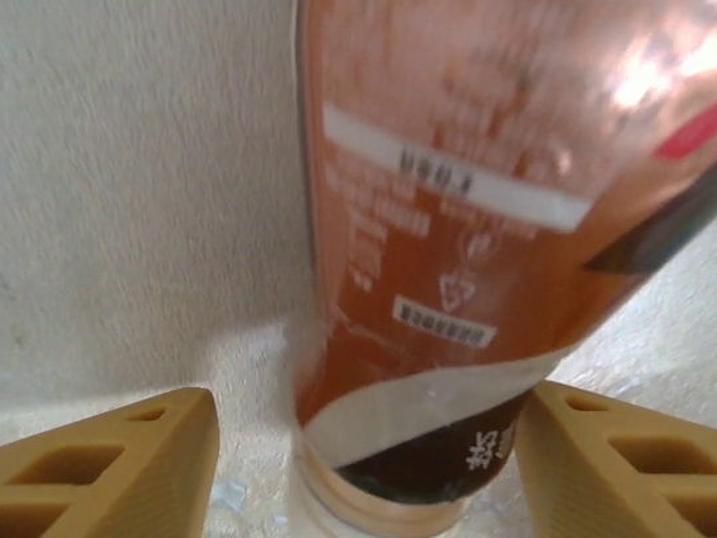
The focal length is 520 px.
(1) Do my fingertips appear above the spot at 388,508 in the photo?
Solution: Yes
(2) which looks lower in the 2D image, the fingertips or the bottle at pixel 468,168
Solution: The fingertips
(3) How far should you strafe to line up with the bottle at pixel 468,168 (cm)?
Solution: Right: 1.1 cm
